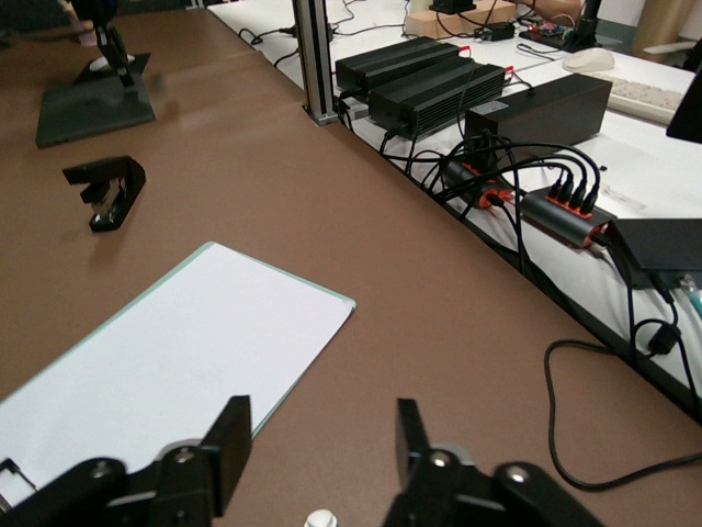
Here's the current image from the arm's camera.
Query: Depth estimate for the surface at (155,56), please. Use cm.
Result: I'd estimate 117.6 centimetres.
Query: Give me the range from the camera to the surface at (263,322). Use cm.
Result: It's roughly 43.0 centimetres from the lens.
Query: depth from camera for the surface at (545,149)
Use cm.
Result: 62.5 centimetres or so.
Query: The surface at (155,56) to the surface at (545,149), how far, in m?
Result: Close to 1.085 metres.
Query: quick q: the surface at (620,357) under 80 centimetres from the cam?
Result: yes
